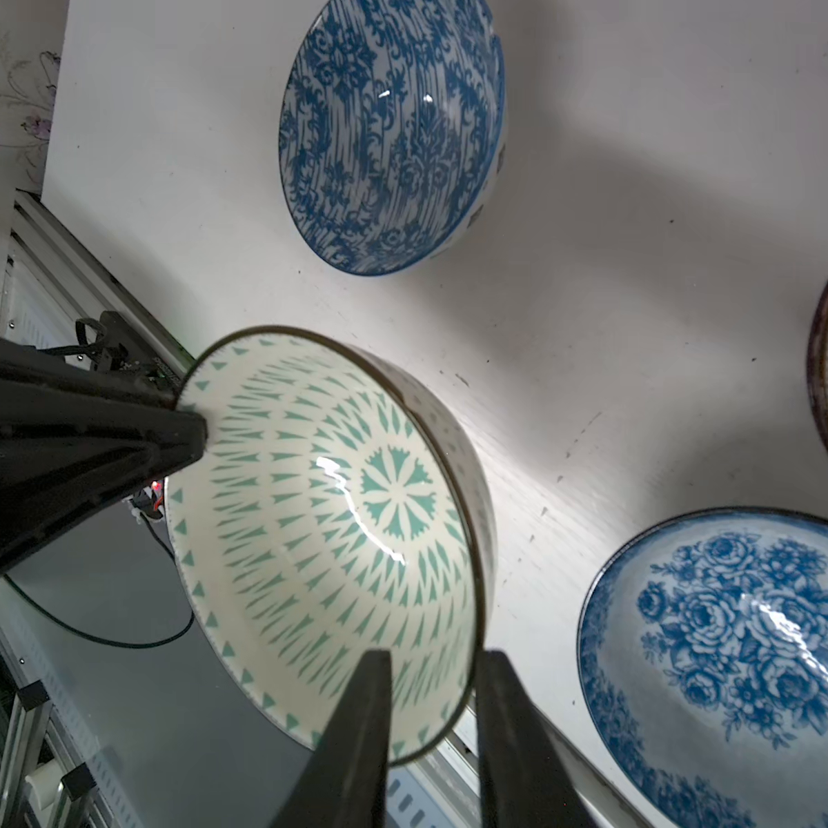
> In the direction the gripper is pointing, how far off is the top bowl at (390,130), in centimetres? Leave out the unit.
21.3
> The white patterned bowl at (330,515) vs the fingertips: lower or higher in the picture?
higher
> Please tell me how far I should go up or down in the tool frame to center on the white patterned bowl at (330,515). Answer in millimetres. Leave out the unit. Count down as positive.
22
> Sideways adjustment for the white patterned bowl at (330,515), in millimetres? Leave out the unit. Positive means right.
-35
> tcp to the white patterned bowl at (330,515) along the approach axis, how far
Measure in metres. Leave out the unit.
0.076
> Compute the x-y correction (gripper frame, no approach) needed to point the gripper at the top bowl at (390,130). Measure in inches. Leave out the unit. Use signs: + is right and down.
[-0.7, -4.0]
